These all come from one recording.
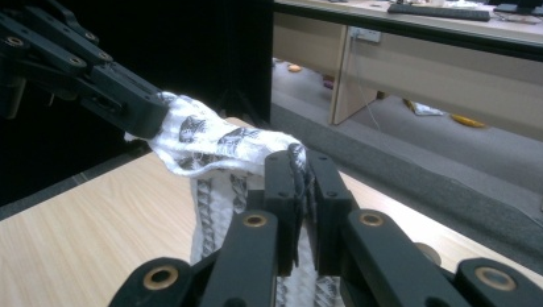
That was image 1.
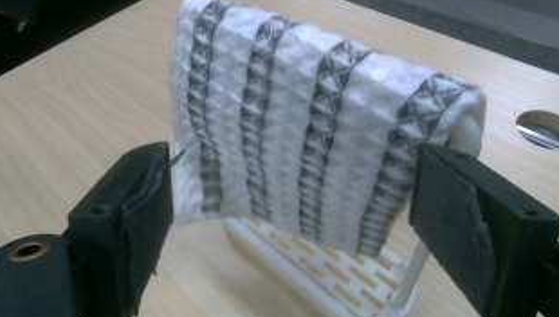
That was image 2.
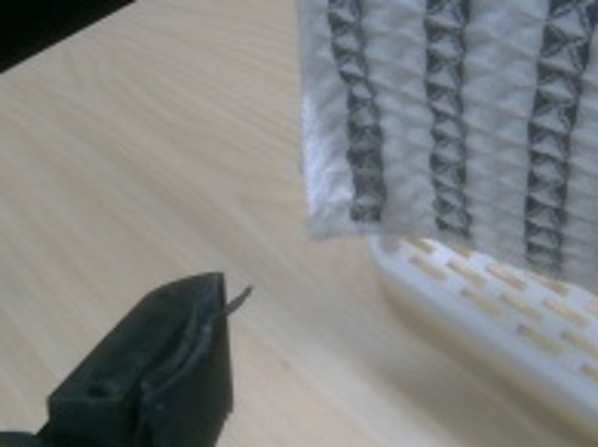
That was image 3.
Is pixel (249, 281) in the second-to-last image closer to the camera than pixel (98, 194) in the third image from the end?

Yep

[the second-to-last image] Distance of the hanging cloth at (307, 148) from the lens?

18.0 centimetres

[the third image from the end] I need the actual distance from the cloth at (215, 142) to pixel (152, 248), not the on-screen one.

37.8 centimetres

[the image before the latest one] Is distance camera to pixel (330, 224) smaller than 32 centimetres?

Yep

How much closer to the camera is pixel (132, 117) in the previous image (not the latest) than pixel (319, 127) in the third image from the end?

147.9 centimetres

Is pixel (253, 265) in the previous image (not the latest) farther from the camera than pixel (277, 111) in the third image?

Nope

